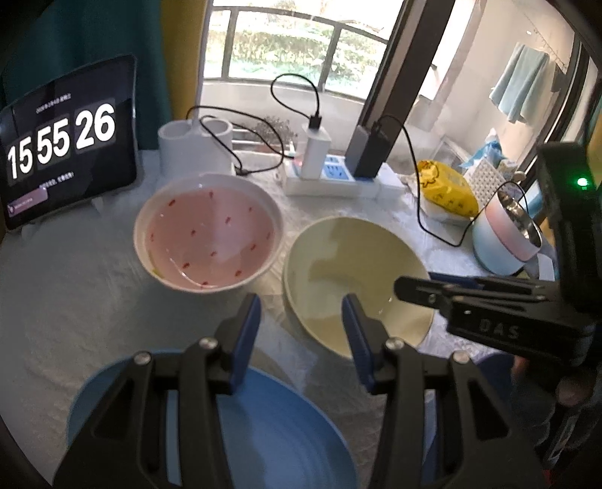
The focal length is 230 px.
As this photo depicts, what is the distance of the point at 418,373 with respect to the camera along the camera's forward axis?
0.197 ft

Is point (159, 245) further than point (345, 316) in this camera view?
Yes

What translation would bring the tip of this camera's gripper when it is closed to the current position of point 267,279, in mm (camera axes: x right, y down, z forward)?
(-29, -2, 76)

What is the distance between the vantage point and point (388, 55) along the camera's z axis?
30.7 centimetres

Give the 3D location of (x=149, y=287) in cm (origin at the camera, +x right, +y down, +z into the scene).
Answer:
(-13.1, 3.9, 16.9)

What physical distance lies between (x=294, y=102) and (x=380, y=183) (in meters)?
1.538

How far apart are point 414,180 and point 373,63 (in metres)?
1.768

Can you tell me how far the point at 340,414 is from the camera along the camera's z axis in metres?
0.142

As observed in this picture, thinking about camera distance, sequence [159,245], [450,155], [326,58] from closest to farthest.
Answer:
[159,245] < [326,58] < [450,155]

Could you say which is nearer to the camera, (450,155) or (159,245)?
(159,245)

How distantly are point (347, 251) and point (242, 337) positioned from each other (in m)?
0.133

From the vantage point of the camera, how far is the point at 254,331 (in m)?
0.100

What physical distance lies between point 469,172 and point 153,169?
576mm

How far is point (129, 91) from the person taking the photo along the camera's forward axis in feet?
0.550

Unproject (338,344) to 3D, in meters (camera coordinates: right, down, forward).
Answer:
(0.033, 0.086, 0.181)

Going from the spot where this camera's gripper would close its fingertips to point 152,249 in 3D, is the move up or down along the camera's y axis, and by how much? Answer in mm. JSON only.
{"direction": "up", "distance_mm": 29}

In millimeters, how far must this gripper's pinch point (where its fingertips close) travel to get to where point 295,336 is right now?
63

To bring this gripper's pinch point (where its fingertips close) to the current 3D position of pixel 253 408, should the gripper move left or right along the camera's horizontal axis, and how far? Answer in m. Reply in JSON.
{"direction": "left", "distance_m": 0.030}

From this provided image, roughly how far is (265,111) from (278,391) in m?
1.755

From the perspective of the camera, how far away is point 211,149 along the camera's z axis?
22.7 cm

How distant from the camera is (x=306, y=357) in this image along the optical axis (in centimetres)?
16.9

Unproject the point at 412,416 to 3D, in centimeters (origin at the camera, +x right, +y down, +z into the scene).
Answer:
(3.1, 4.8, 4.4)

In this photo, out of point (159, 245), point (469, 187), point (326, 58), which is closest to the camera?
point (159, 245)

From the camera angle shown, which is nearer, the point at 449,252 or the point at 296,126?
the point at 449,252

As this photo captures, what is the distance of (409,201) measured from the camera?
0.342 meters

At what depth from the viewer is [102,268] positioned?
0.530ft

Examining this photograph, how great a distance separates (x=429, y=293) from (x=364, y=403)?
0.107 meters
